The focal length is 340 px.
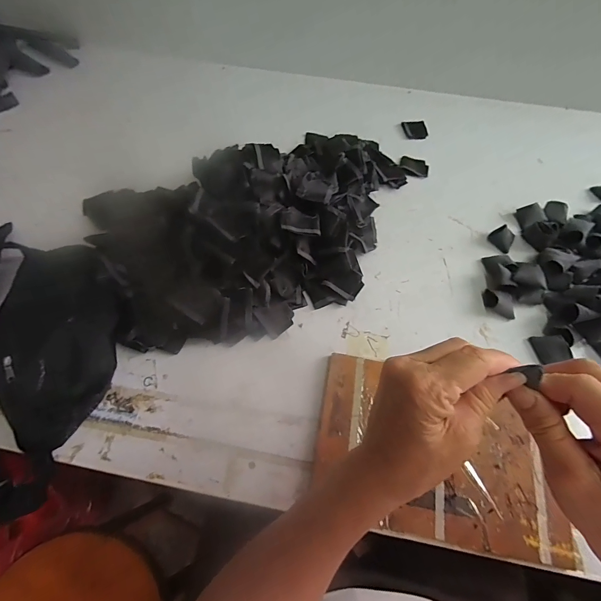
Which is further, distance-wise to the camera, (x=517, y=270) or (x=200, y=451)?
(x=517, y=270)

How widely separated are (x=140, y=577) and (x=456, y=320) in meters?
0.594

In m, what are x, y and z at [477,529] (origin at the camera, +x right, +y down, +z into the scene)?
(0.185, 0.238, 0.355)

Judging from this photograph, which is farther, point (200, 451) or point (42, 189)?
point (42, 189)

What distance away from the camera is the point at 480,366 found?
0.619 ft

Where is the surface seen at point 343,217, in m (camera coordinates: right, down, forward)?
(0.061, -0.119, 0.489)

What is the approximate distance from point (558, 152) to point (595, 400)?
0.799 metres

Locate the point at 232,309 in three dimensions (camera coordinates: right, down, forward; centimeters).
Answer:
(-8.8, 1.1, 44.0)

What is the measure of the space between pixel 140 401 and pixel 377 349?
312 mm

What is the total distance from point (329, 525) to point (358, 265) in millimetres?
360

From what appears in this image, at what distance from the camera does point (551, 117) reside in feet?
2.464

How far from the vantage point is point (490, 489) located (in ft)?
1.224

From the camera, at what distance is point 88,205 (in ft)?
1.899

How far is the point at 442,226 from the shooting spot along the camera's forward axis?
58.3 centimetres

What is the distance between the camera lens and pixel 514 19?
81.0 centimetres

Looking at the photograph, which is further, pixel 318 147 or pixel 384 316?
pixel 318 147

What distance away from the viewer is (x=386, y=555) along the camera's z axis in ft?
1.316

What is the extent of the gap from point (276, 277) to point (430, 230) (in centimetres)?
28.9

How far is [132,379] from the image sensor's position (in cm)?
43.5

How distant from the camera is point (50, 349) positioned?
36.9 centimetres

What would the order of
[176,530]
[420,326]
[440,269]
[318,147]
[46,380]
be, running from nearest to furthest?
[46,380]
[420,326]
[440,269]
[318,147]
[176,530]

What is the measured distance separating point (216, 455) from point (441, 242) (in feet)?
1.522

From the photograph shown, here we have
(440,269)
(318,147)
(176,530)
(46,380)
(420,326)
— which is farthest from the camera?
(176,530)
